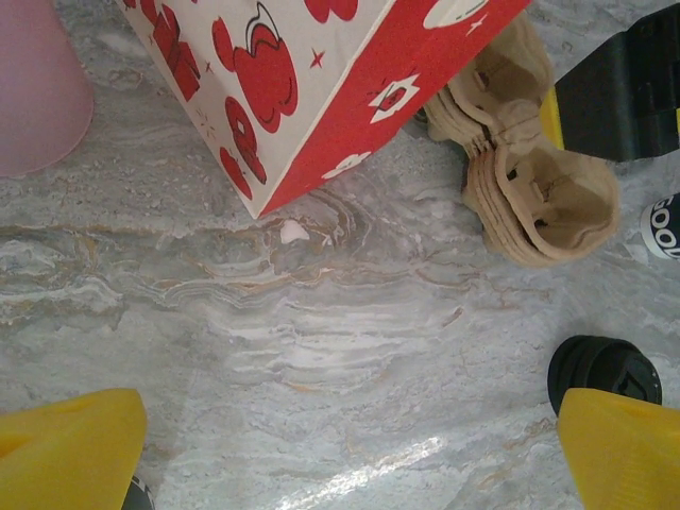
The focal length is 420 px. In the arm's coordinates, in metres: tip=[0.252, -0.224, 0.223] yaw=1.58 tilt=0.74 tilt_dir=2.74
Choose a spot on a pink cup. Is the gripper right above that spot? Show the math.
Pink cup: at (46, 89)
Spot straight below the gripper: (247, 371)
Gap right in the image ≈ -0.119 m
Gap up in the image ≈ 0.147 m
Image right, in the arm's axes = (cos(yaw), sin(yaw)) = (cos(1.58), sin(1.58)) = (-0.009, 1.000)
Image up, in the arm's axes = (-sin(yaw), cos(yaw)) = (-1.000, -0.009)
Move = gap right × image right + gap up × image up = -0.119 × (-0.009, 1.000) + 0.147 × (-1.000, -0.009) = (-0.146, -0.120) m
New position = tip + move = (0.252, -0.224) + (-0.146, -0.120) = (0.106, -0.344) m
Length of the move = √((-0.146)² + (-0.120)²) = 0.189 m
Lined up (within 0.02 m)? 0.189 ≥ 0.02, so no
